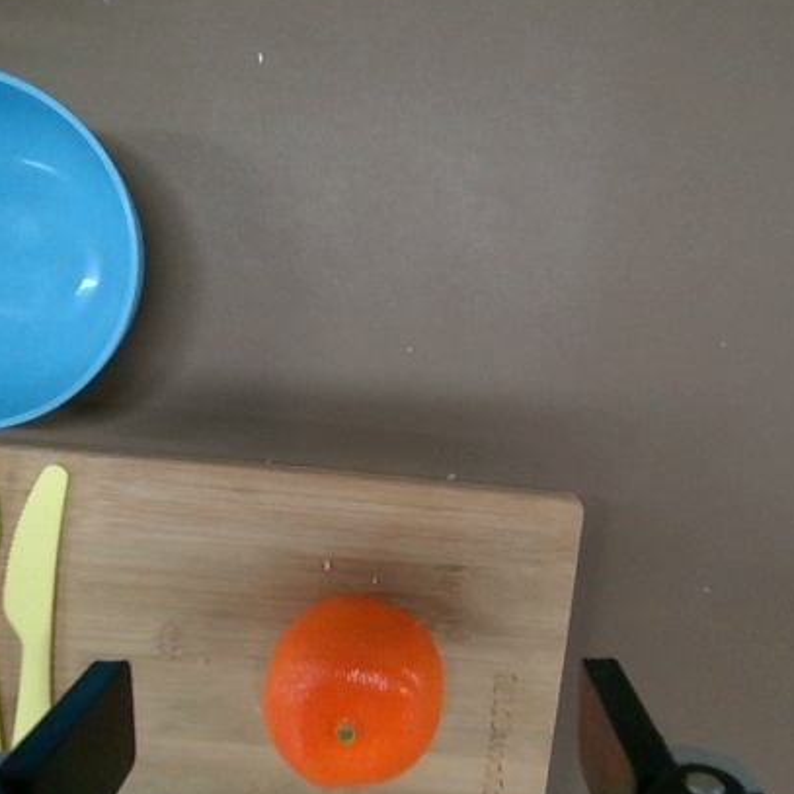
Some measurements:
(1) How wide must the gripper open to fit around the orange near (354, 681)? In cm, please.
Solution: 7.0
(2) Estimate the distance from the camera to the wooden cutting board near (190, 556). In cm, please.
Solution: 33.6
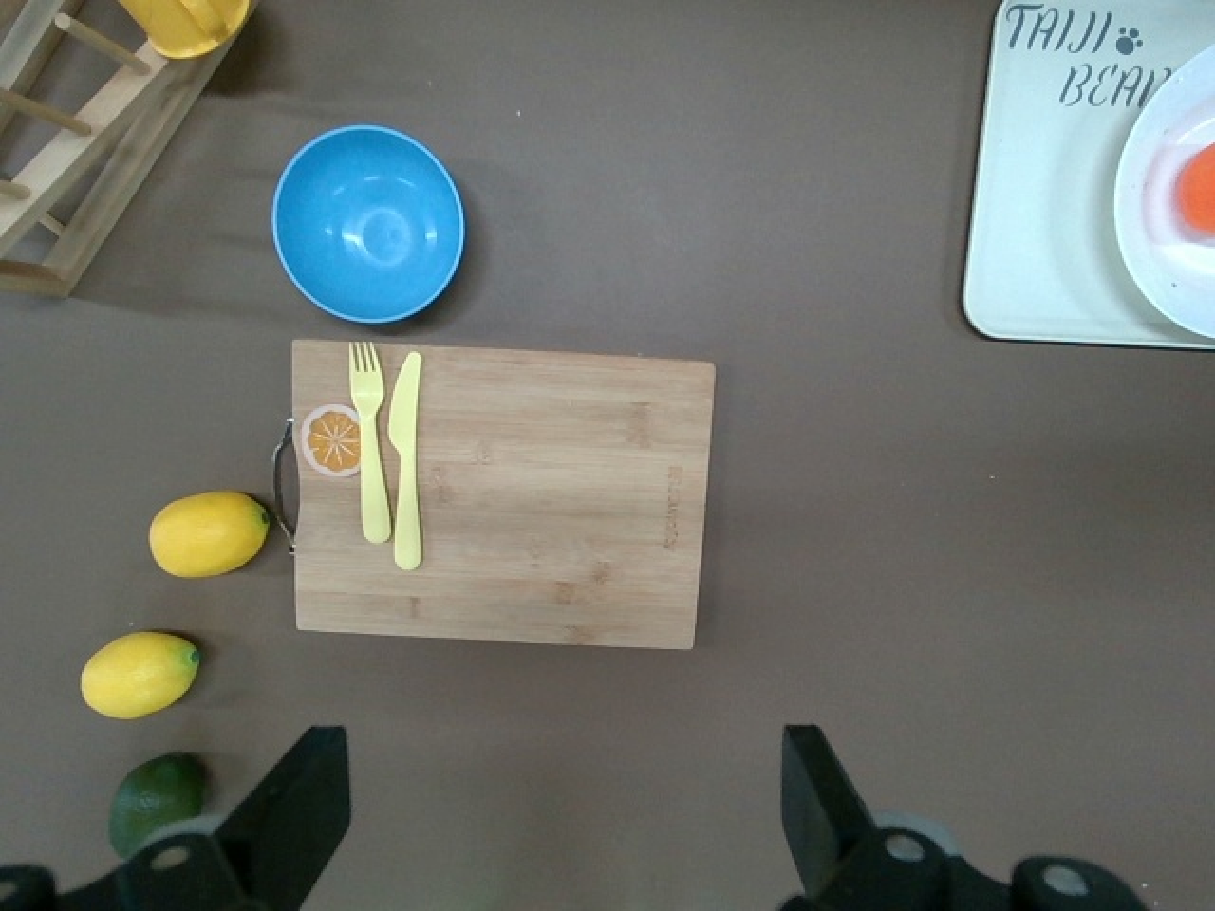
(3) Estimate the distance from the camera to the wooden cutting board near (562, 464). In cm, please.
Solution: 58.7
